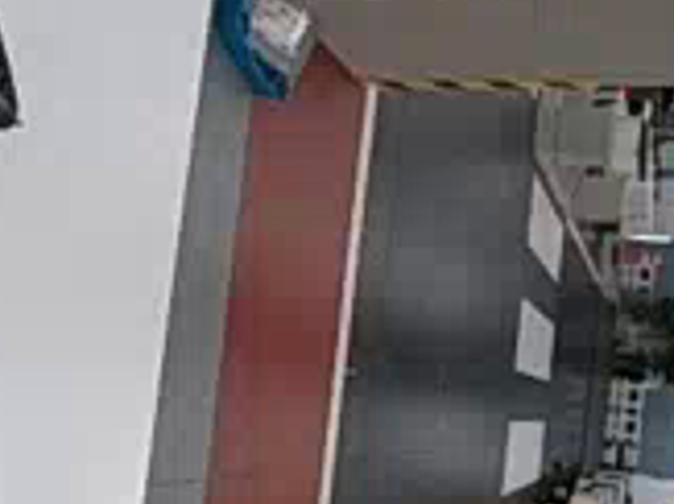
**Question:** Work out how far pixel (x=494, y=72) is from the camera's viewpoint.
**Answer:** 288.9 cm

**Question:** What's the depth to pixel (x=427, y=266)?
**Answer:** 419.5 cm

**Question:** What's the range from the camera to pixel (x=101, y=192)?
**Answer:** 49.5 cm

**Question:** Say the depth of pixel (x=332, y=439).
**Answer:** 315.7 cm

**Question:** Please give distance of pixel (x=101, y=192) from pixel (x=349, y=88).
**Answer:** 268.5 cm

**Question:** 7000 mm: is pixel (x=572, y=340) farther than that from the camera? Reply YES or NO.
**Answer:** YES

